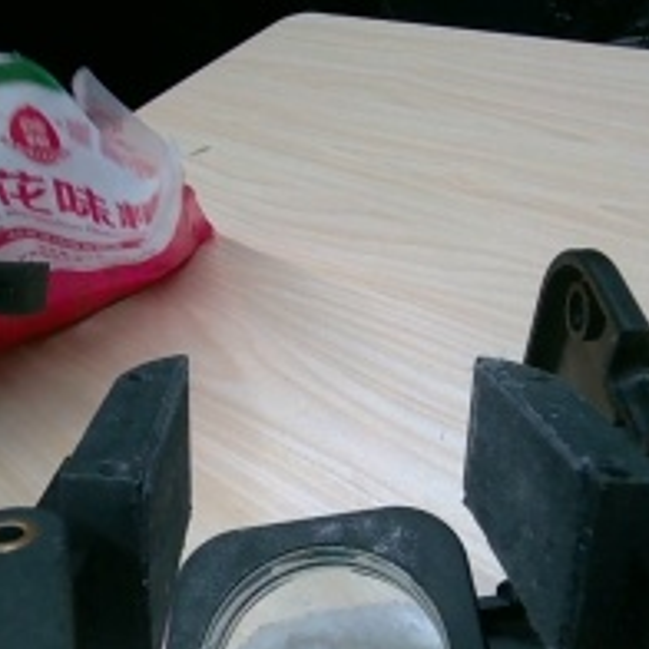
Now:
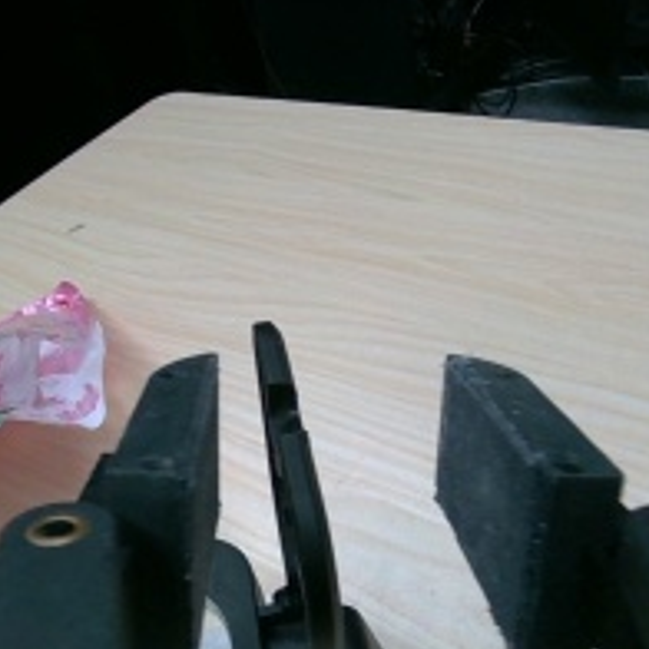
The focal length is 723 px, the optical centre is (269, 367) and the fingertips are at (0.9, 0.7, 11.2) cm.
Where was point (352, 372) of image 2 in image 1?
[516, 327]
